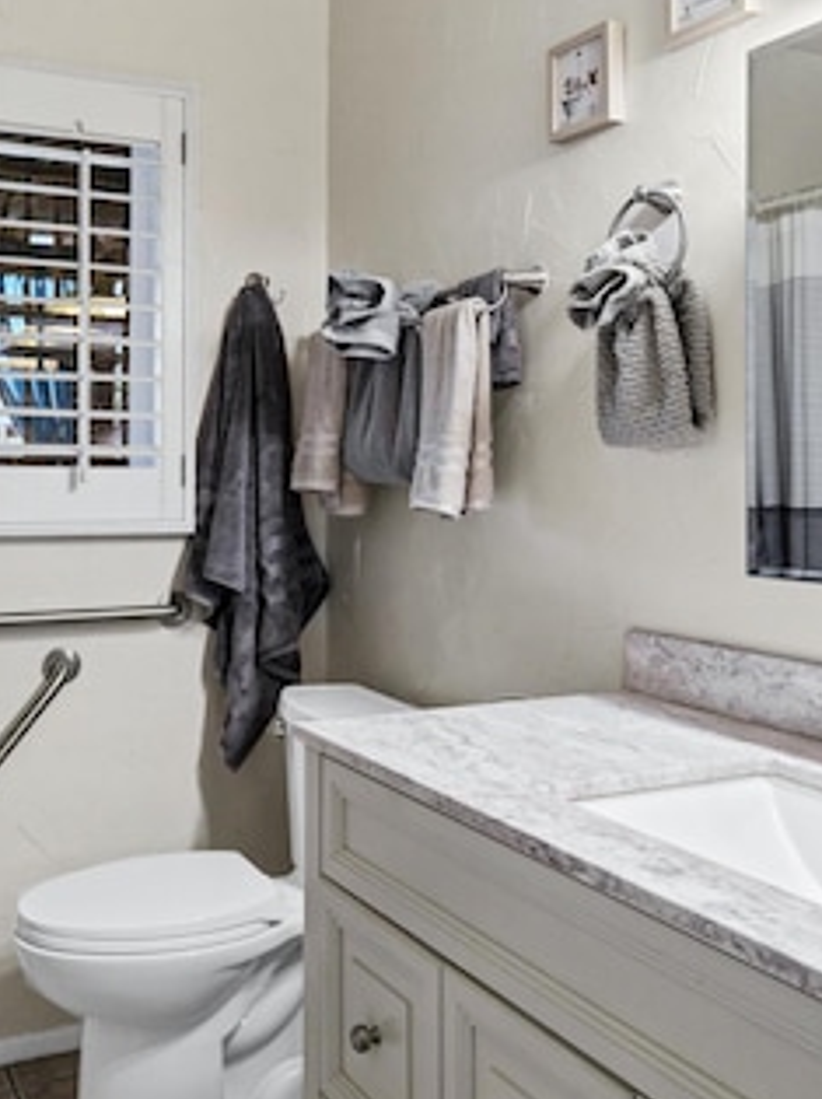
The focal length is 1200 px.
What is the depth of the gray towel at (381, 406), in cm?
226.0
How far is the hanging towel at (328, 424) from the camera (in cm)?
245.7
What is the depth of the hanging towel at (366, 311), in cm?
219.1
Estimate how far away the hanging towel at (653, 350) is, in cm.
167.6
